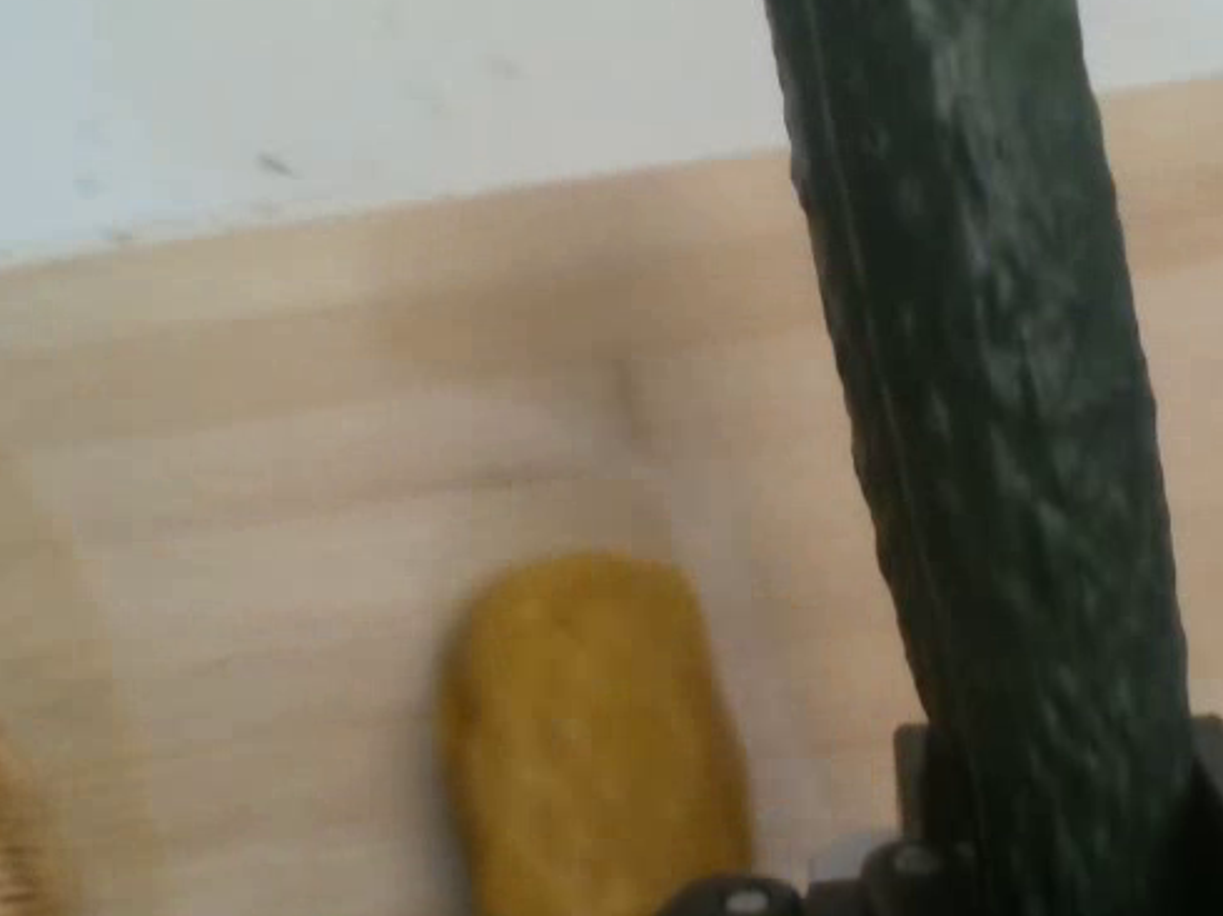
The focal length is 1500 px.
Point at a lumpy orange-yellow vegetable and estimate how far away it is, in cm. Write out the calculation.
Pixel: (587, 740)
Opposite edges: (452, 803), (734, 746)
Size in pixels = √((734 − 452)² + (803 − 746)²) = 288 px
Physical size ≈ 5.4 cm
Depth = focal length × physical size ÷ size in pixels = 1500 × 5.4 ÷ 288 = 28.1 cm
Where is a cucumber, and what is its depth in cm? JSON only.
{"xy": [949, 160], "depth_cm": 14.3}
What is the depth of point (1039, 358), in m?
0.148
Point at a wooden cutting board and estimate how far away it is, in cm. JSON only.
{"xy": [278, 440], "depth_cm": 34.3}
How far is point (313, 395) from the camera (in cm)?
34.5
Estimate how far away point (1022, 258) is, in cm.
14.6
